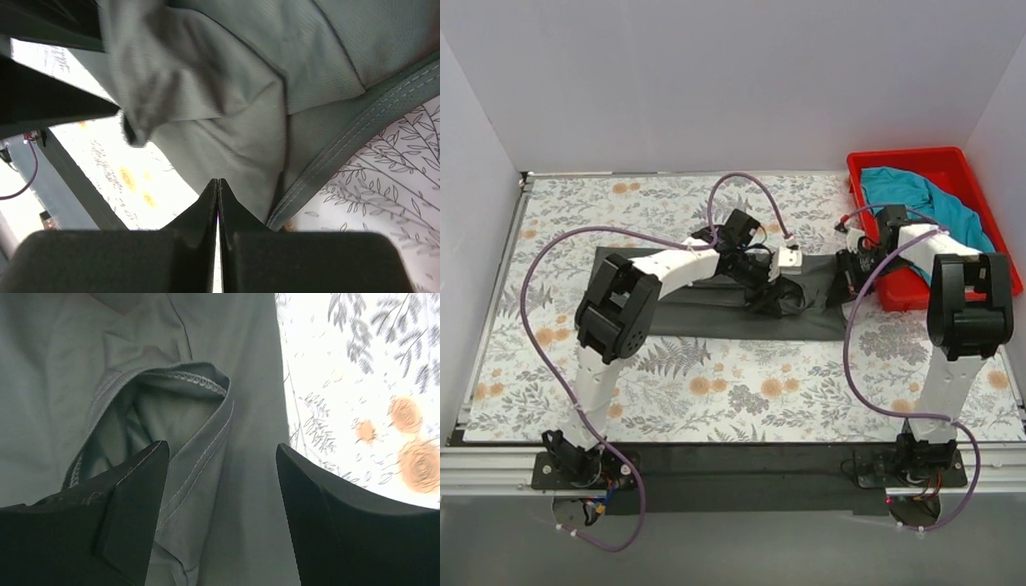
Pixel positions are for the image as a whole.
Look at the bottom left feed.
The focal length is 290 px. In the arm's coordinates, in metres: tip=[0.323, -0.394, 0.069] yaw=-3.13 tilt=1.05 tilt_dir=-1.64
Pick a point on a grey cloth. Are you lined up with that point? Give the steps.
Grey cloth: pixel (214, 332)
Spot straight below the gripper: (214, 450)
Offset right in the picture ≈ -0.001 m
Offset up in the picture ≈ 0.081 m
Picture right, in the arm's axes = (cos(yaw), sin(yaw)) = (cos(-3.13), sin(-3.13)) = (-1.000, -0.012)
Picture up, in the arm's axes = (-sin(yaw), cos(yaw)) = (0.012, -1.000)
Move = offset right × picture right + offset up × picture up = -0.001 × (-1.000, -0.012) + 0.081 × (0.012, -1.000) = (0.002, -0.081) m
Goal = tip + move = (0.323, -0.394) + (0.002, -0.081) = (0.325, -0.475) m
Distance to move = √(0.002² + (-0.081)²) = 0.081 m
Lined up (within 0.02 m)? 0.081 ≥ 0.02, so no
